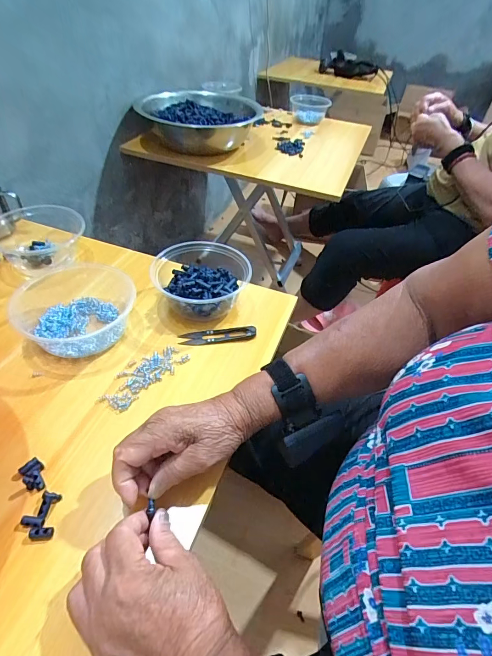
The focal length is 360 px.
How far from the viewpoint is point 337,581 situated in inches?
10.90

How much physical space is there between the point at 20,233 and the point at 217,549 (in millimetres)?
715

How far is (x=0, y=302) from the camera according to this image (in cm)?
50.9

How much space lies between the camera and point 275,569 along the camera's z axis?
74.9 centimetres

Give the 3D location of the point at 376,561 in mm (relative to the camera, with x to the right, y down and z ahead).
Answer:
(85, 153, 237)

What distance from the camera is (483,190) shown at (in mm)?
813

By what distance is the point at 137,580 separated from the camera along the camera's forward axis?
249 millimetres

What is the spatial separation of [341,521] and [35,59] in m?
0.833

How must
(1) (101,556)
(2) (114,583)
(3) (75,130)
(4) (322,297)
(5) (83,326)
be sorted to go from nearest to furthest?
(2) (114,583)
(1) (101,556)
(5) (83,326)
(3) (75,130)
(4) (322,297)

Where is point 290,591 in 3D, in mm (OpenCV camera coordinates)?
(90, 527, 726)

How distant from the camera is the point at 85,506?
0.333m

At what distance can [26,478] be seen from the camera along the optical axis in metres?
0.342

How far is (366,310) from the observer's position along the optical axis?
1.145 feet

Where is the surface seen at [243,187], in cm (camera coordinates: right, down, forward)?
(-0.7, -39.3, 101.3)

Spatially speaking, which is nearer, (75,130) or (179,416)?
(179,416)

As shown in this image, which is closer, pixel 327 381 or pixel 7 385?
pixel 327 381

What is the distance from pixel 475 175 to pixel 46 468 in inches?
38.19

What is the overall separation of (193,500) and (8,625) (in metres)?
0.159

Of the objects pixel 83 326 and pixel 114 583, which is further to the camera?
pixel 83 326

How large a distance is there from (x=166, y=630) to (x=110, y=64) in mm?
967

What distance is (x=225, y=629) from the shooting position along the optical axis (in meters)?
0.247

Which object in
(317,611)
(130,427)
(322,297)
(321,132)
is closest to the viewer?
(130,427)

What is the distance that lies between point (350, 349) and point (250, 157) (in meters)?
0.763
